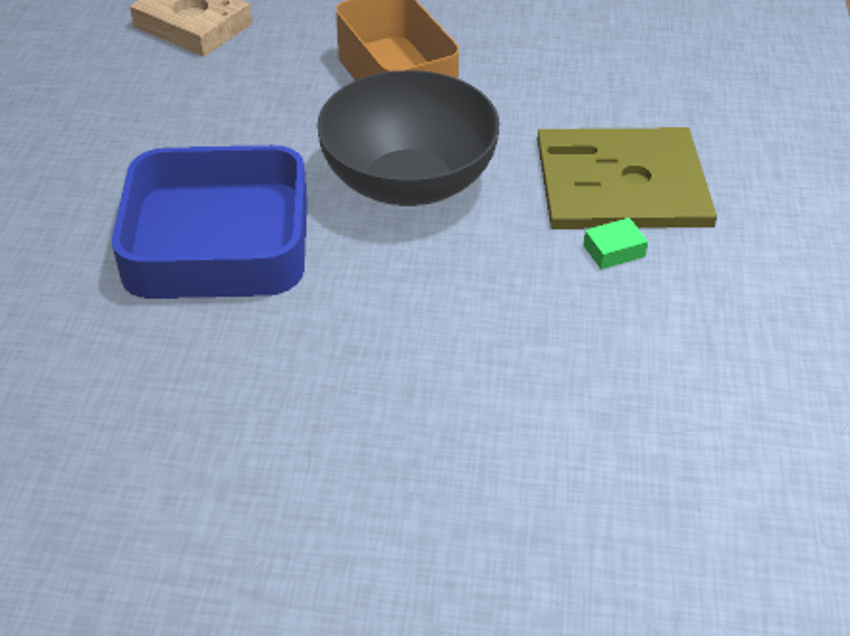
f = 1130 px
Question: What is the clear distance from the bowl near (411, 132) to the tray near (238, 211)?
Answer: 19 mm

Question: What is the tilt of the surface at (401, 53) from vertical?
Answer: 89°

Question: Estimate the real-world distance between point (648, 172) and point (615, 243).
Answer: 120 mm

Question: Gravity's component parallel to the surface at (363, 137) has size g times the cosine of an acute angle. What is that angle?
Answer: 48°

